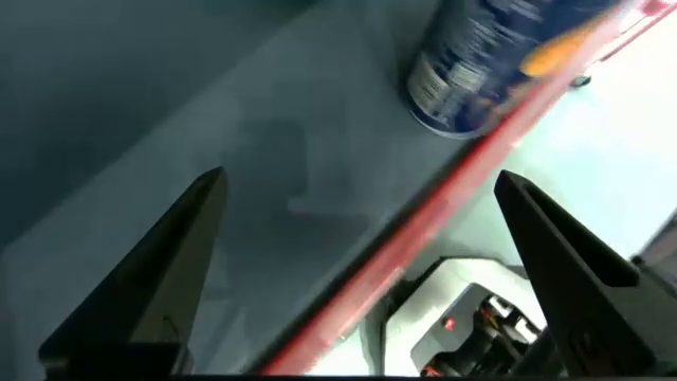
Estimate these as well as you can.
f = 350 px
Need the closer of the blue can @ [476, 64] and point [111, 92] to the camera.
the blue can @ [476, 64]
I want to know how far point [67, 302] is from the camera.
18.2 cm
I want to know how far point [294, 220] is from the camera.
19.7 cm
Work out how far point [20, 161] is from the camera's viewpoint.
20.0 cm
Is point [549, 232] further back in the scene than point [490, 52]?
no
